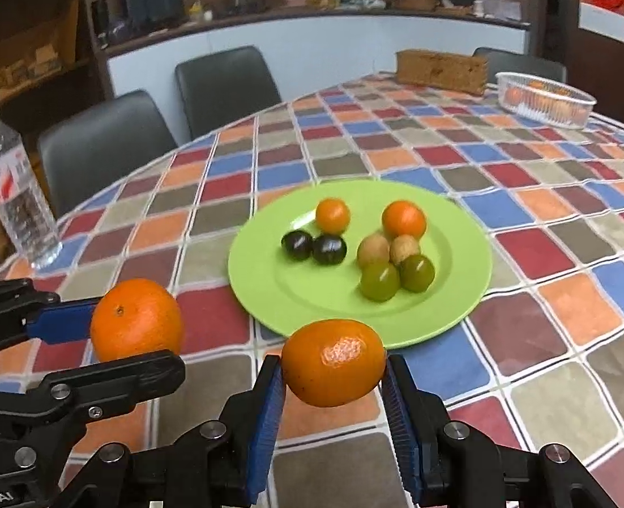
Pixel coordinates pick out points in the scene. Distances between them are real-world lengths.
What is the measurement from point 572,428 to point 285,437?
0.180 meters

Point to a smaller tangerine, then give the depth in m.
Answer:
(333,363), 0.107 m

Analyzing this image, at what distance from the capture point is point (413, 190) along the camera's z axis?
0.348 m

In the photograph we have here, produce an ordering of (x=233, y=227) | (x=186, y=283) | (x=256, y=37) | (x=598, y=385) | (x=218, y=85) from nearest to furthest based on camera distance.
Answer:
(x=598, y=385)
(x=186, y=283)
(x=233, y=227)
(x=218, y=85)
(x=256, y=37)

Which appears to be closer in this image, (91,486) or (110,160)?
(91,486)

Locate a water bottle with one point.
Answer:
(17, 189)

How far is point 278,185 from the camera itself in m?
0.429

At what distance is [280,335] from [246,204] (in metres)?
0.199

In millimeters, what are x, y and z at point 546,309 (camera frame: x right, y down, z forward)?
(185, 43, 229)

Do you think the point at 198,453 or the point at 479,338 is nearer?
the point at 198,453

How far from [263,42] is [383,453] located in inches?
56.80

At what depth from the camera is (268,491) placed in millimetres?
156

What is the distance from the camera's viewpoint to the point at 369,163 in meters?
0.453

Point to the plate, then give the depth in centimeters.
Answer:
(465, 271), 25.2 centimeters

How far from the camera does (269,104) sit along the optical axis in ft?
3.929

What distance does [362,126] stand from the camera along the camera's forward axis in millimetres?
587

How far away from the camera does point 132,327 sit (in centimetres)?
11.1

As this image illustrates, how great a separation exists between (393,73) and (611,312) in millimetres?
1068

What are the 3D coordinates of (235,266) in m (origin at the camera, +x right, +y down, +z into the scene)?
(-0.062, 0.010, 0.280)

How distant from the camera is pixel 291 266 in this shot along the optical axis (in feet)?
0.970
